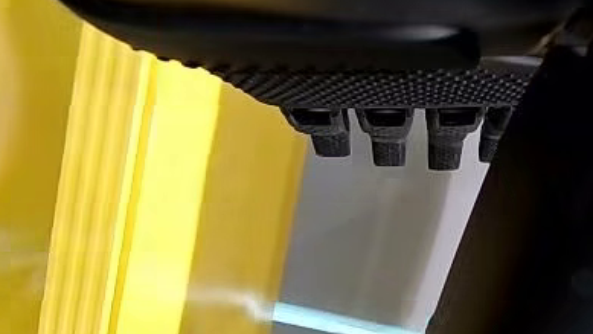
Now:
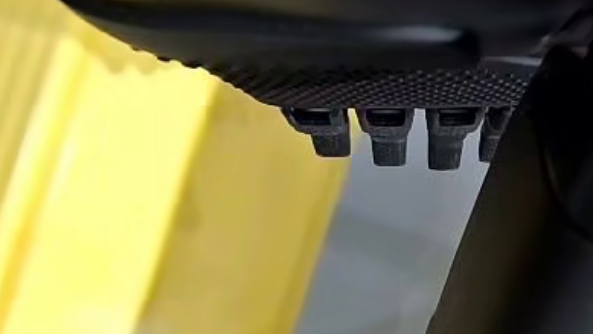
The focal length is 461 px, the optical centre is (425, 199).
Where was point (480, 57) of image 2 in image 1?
on the gripper
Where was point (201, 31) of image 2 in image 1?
on the gripper
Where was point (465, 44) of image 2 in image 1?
on the gripper
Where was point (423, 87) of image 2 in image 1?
on the gripper
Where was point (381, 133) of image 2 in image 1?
on the gripper
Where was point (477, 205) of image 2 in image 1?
on the gripper
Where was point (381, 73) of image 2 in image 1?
on the gripper
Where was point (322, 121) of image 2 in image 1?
on the gripper
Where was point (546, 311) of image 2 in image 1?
on the gripper
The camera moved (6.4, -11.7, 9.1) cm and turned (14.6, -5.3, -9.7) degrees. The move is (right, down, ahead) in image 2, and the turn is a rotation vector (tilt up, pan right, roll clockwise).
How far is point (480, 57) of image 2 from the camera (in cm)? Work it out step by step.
Same point in image 1: it moves with the camera, so can't triangulate
Depth ≈ 6.1 cm
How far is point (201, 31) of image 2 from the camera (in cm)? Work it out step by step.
Same point in image 1: it moves with the camera, so can't triangulate
Depth ≈ 5.8 cm
